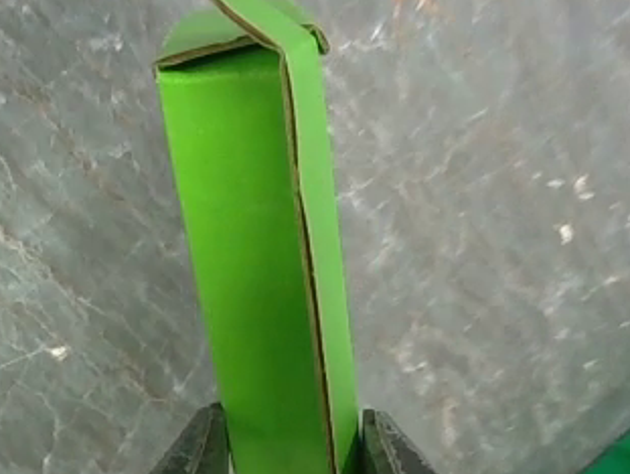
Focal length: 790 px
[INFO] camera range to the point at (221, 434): 13.2 cm
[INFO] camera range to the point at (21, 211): 23.0 cm
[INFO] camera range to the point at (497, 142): 34.1 cm
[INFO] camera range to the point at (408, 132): 31.3 cm
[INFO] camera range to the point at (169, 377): 25.2 cm
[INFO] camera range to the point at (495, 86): 34.1 cm
